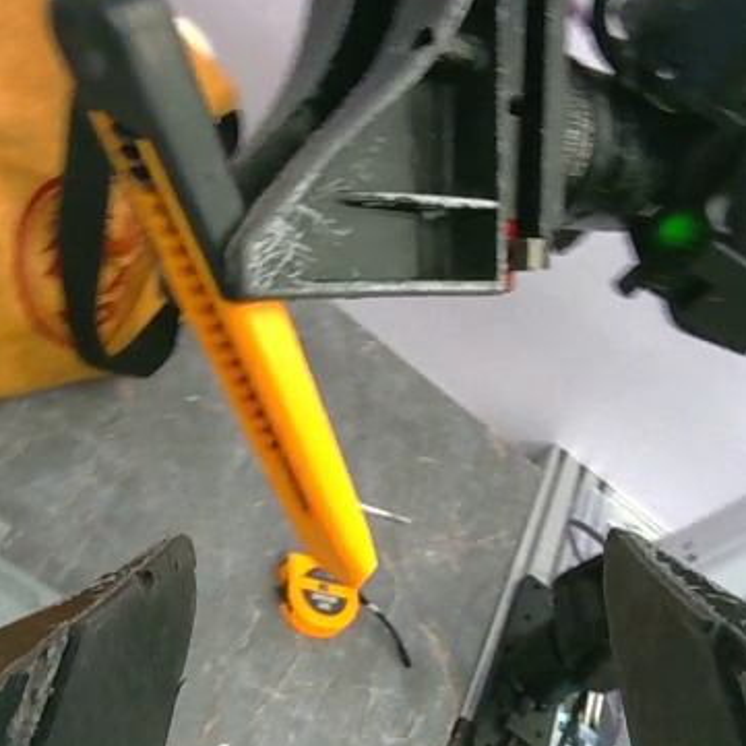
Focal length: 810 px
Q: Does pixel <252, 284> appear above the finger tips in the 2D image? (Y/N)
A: Y
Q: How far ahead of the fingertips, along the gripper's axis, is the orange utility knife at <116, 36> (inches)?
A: roughly 3 inches
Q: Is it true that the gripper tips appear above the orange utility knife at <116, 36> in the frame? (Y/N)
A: N
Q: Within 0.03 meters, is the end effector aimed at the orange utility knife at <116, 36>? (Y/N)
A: N
